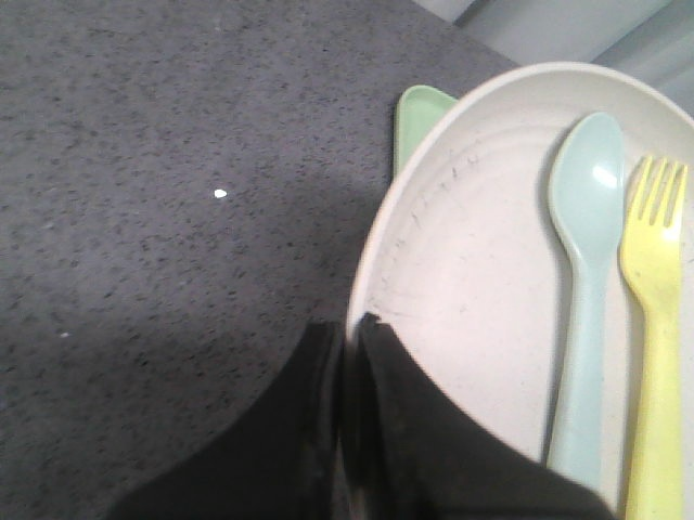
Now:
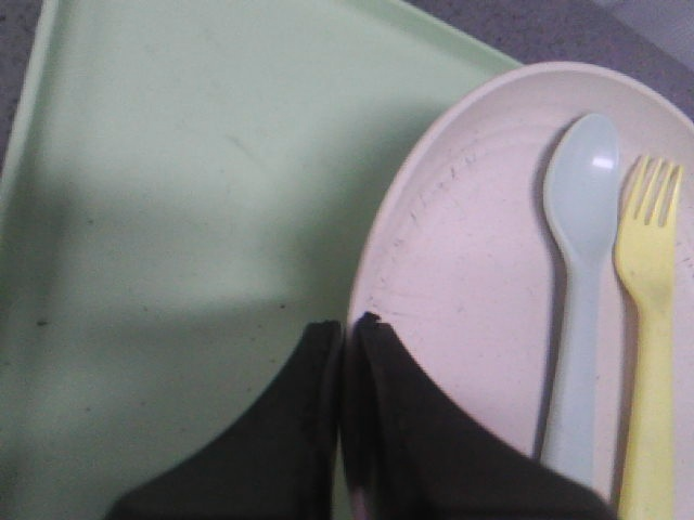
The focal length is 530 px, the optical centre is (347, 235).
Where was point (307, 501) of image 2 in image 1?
on the gripper
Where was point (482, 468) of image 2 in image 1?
on the gripper
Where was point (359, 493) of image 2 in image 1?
on the gripper
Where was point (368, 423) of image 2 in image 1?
on the gripper
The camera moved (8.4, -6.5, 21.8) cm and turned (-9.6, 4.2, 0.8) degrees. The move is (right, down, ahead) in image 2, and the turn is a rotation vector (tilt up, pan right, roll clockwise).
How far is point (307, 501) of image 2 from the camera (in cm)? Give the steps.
In image 1: it moves with the camera, so can't triangulate
Depth by eye ≈ 5.6 cm
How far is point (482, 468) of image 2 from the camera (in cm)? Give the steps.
In image 1: it moves with the camera, so can't triangulate
Depth by eye ≈ 6.3 cm
